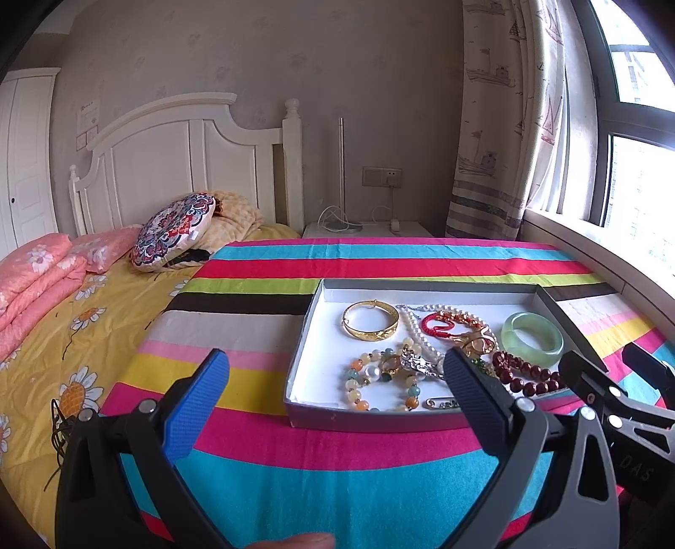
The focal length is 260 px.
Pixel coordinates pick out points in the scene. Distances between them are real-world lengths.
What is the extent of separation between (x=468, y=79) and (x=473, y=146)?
11.59 inches

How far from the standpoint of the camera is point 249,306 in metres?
0.30

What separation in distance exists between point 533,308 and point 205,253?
85.9 cm

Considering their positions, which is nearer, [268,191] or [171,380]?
[171,380]

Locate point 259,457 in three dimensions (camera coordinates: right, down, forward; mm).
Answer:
(-51, 118, 137)

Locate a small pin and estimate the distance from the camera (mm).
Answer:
(441,403), 168 mm

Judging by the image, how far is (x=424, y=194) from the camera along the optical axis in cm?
108.2

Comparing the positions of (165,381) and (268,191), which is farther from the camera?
(268,191)

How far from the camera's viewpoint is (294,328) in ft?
0.86

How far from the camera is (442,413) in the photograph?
13.7cm

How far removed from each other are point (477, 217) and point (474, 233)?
59 millimetres

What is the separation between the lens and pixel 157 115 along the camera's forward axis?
0.82 meters

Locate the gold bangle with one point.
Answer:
(370,325)

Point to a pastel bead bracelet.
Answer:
[379,375]

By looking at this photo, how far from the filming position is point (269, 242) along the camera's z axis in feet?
1.62

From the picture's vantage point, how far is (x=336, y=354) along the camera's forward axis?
0.740 ft

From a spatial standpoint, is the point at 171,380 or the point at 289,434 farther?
the point at 171,380

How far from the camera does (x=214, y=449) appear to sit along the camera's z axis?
0.453 feet

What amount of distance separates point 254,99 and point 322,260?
0.92m

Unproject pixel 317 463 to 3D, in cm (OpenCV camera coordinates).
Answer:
(-1.2, 11.8, 13.7)
